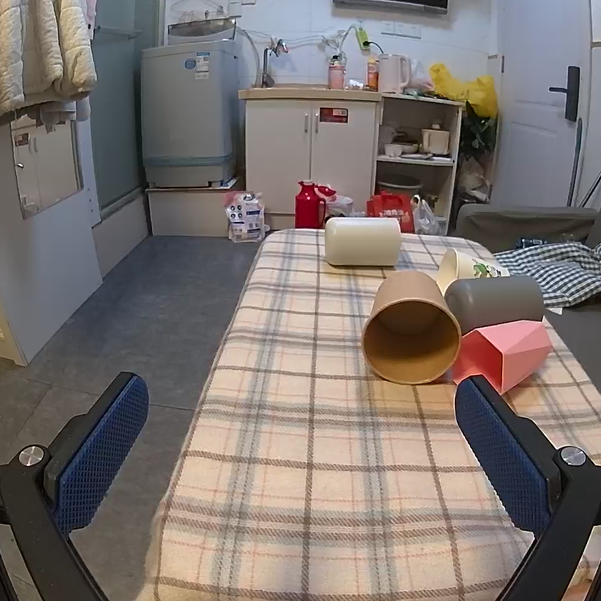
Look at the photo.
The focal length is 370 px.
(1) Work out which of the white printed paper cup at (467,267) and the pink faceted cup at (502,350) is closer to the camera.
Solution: the pink faceted cup
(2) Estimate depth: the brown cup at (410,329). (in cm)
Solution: 35.5 cm
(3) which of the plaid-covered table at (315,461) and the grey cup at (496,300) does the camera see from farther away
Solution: the grey cup
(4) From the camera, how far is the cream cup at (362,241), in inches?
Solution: 19.9 in
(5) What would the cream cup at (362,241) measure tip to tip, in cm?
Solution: 10.6 cm
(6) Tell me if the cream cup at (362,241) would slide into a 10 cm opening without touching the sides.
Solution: yes
